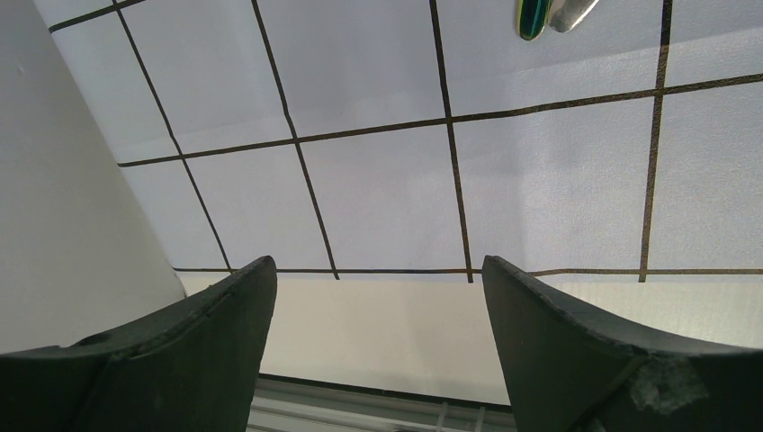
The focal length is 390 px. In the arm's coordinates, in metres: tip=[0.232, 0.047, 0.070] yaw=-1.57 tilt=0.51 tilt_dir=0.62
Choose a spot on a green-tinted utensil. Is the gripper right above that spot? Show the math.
Green-tinted utensil: pixel (528, 20)
Spot straight below the gripper: (417, 200)
Offset right in the image ~ 0.042 m
Offset up in the image ~ 0.084 m
Image right, in the arm's axes = (cos(yaw), sin(yaw)) = (cos(-1.57), sin(-1.57)) = (0.001, -1.000)
Image up, in the arm's axes = (-sin(yaw), cos(yaw)) = (1.000, 0.001)
Move = offset right * image right + offset up * image up = 0.042 * (0.001, -1.000) + 0.084 * (1.000, 0.001) = (0.084, -0.042) m
Target = tip + move = (0.232, 0.047) + (0.084, -0.042) = (0.316, 0.005) m
Length of the move = sqrt(0.084**2 + (-0.042)**2) = 0.094 m
Lined up (within 0.02 m)? 0.094 >= 0.02, so no
